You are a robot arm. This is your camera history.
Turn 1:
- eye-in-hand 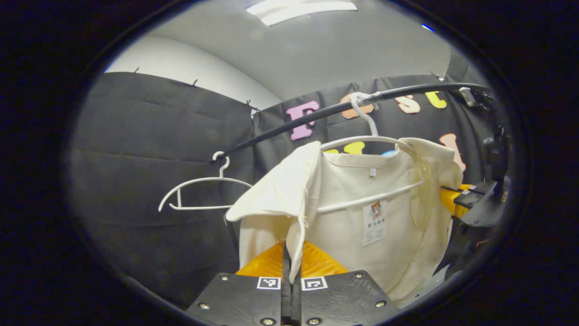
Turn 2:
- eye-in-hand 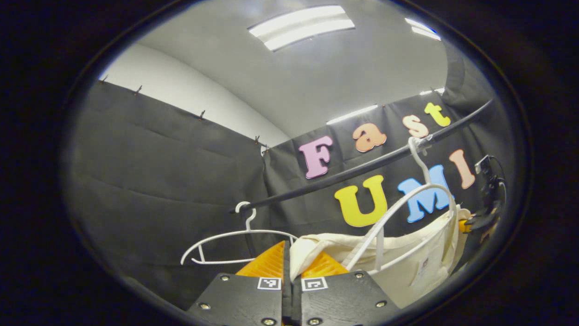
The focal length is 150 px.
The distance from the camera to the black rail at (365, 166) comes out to 230 mm.
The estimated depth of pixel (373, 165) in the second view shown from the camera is 222 mm.
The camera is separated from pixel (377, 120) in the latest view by 905 mm.
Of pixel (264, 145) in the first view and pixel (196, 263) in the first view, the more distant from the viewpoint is pixel (264, 145) in the first view.
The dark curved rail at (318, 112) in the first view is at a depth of 259 mm.
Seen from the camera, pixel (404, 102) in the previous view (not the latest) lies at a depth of 665 mm.
